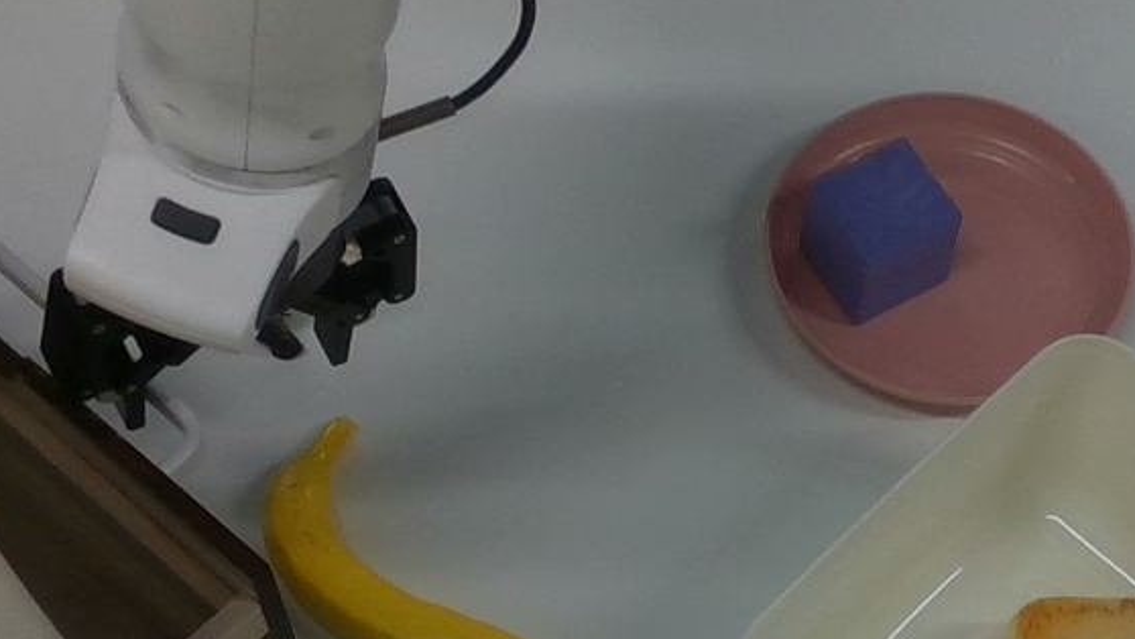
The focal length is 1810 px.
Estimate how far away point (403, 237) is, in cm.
73.7
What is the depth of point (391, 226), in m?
0.732
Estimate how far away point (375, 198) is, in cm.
73.5
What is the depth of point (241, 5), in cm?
51.9
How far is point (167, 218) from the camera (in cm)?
59.4
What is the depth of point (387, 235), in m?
0.733
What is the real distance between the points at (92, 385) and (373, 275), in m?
0.127
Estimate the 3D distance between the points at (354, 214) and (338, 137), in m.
0.139
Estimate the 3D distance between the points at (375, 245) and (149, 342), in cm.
9.8
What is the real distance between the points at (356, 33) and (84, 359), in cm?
22.2
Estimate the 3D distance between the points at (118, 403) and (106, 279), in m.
0.178
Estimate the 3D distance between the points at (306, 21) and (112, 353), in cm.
25.1
